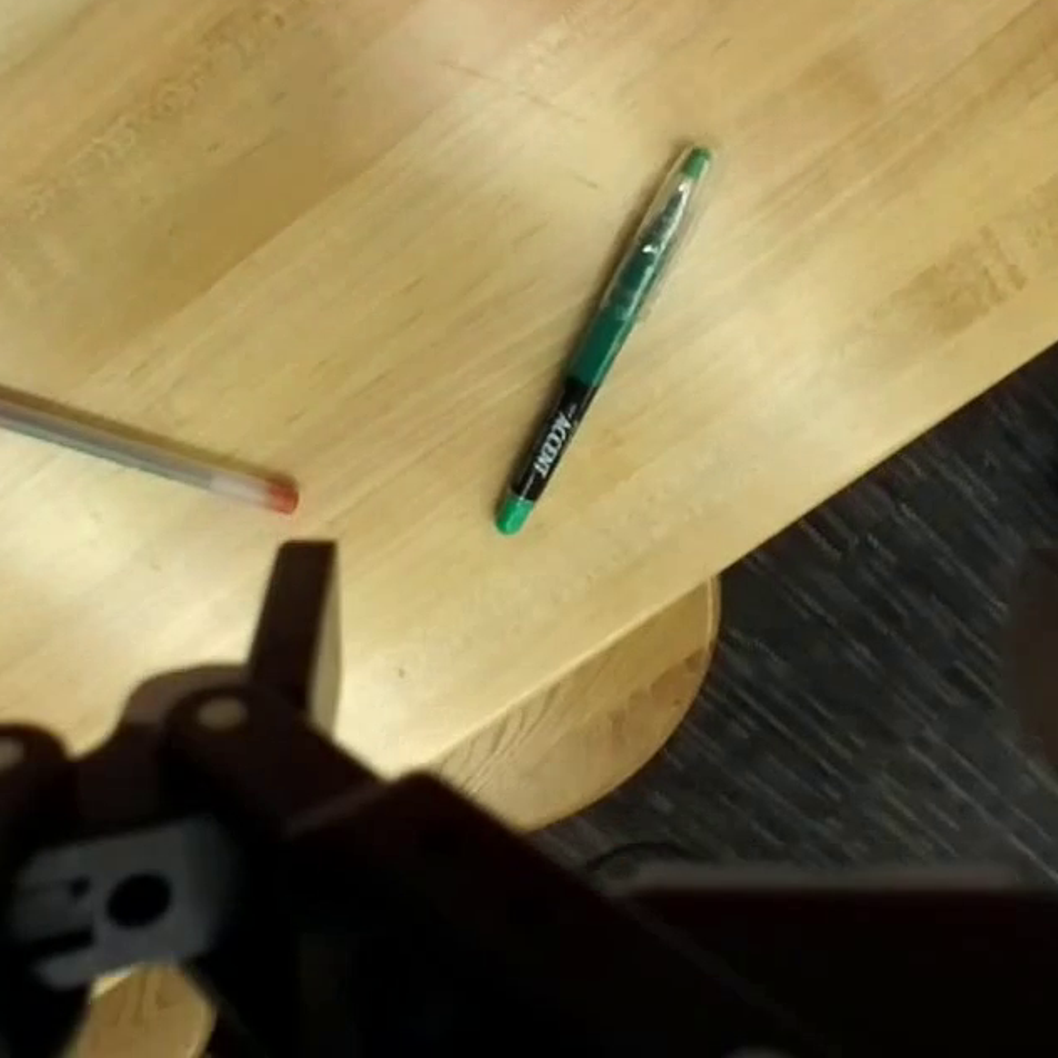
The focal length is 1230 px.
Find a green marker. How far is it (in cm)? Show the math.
Position in the image: (664, 225)
Opposite edges: (498, 528), (707, 151)
Size in the image = sqrt((707 - 498)**2 + (528 - 151)**2) = 431 px
Real size ~ 13.3 cm
Depth = focal length * real size / size in the image = 1230 * 13.3 / 431 = 38.0 cm
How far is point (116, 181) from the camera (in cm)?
34.8
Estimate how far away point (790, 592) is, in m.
1.525
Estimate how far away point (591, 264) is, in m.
0.377
